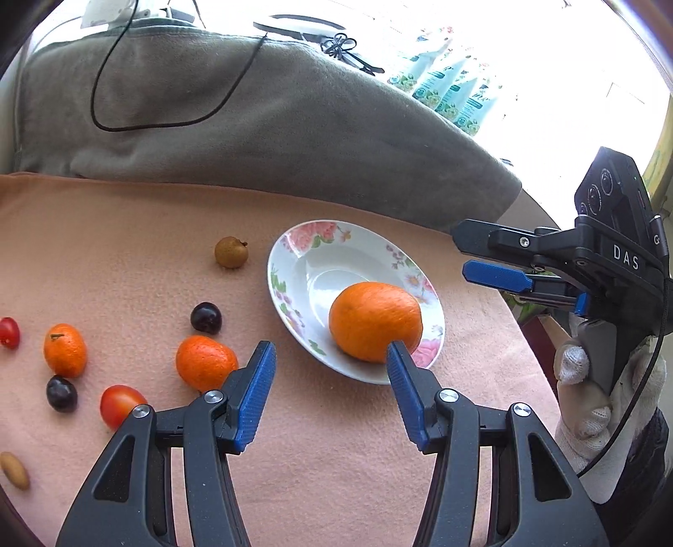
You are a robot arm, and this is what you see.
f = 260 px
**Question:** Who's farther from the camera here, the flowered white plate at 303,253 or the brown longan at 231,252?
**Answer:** the flowered white plate

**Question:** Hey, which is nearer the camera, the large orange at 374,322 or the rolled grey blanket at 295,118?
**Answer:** The large orange is the nearer one.

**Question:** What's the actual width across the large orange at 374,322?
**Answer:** Something like 6.9 cm.

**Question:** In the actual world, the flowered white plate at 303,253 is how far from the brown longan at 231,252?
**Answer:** Roughly 6.8 cm in a straight line.

